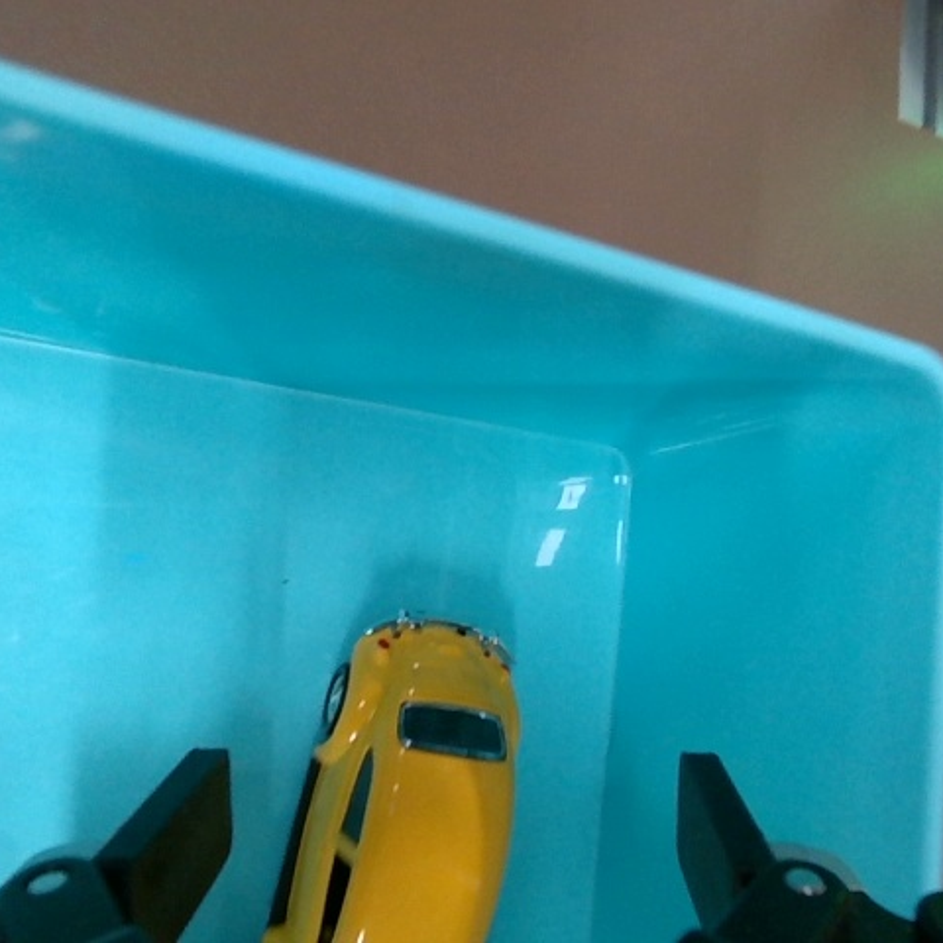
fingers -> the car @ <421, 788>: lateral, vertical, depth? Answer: 0.7 cm left, 0.0 cm down, 0.9 cm back
